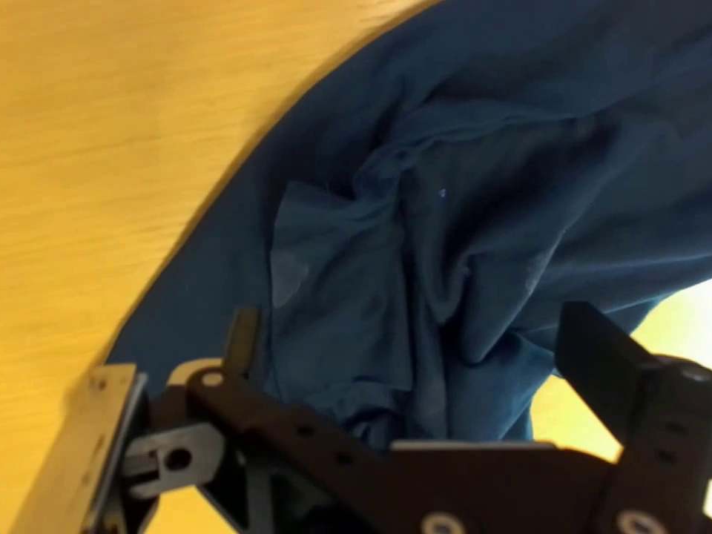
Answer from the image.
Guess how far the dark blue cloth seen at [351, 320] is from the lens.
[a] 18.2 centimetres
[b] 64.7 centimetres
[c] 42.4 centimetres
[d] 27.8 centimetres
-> d
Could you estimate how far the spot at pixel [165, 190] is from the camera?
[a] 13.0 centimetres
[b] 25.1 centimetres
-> b
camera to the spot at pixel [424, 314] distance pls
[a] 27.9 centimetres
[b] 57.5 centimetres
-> a
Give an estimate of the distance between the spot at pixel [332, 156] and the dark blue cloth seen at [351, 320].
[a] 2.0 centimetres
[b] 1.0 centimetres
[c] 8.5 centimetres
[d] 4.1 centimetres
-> c
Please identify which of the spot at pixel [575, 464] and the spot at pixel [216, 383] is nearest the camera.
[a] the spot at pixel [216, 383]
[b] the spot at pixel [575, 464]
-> b
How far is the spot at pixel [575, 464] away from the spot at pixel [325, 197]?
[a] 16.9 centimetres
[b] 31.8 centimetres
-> a
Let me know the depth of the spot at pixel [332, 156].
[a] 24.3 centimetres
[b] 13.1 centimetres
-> a
